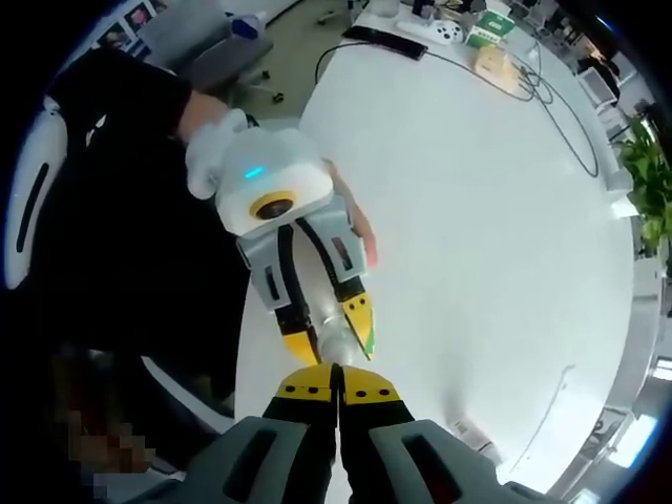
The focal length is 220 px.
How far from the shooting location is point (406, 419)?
0.061 m

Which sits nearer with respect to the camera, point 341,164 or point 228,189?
point 228,189

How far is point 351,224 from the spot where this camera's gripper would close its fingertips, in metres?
0.093

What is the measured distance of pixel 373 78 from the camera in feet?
0.853

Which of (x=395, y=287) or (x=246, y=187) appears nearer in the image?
(x=246, y=187)

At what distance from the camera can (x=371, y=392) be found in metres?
0.078

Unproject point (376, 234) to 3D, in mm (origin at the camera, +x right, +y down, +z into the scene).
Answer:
(33, -26, 237)

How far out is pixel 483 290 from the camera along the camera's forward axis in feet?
0.781

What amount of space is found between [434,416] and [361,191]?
29.7cm

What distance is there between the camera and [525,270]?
244 millimetres

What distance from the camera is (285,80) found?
3.618ft

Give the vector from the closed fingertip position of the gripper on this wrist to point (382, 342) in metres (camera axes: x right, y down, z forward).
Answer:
(0.029, 0.035, 0.100)

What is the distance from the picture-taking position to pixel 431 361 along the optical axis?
0.228m

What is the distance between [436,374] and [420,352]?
0.131ft

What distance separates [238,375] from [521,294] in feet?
1.260

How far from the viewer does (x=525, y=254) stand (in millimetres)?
246

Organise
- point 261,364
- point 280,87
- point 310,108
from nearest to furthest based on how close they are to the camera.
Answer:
point 261,364
point 310,108
point 280,87

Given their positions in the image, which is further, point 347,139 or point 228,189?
point 347,139

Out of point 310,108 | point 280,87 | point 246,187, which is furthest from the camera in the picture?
point 280,87

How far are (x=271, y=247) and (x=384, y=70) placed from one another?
33.7cm

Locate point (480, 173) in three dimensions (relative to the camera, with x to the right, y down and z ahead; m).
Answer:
(0.186, -0.119, 0.253)

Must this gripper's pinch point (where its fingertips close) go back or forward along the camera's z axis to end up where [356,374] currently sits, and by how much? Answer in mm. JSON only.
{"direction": "back", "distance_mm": 38}

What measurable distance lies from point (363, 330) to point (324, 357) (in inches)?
1.42

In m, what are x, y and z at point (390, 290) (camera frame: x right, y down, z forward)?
(0.047, 0.033, 0.233)

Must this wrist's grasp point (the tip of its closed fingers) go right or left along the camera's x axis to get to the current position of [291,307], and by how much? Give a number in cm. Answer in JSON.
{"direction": "left", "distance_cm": 5.2}

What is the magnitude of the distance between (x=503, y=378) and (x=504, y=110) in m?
0.466

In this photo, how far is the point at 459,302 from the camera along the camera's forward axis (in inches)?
9.26
